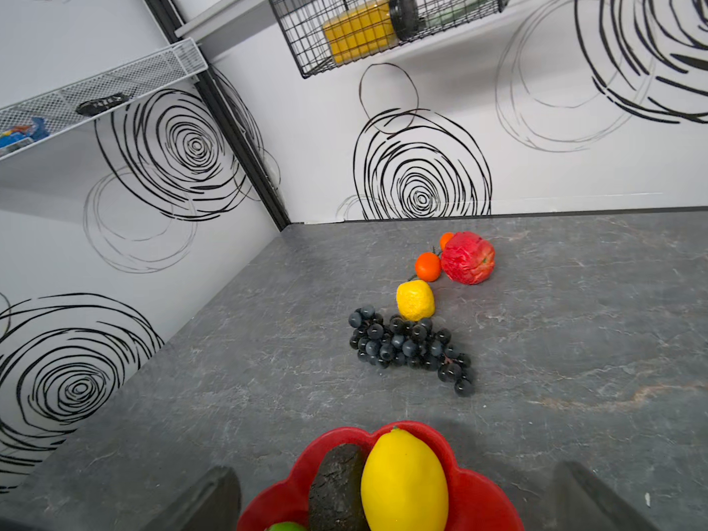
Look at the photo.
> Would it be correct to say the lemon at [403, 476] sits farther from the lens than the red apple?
no
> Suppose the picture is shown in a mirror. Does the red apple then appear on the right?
no
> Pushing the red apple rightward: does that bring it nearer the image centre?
no
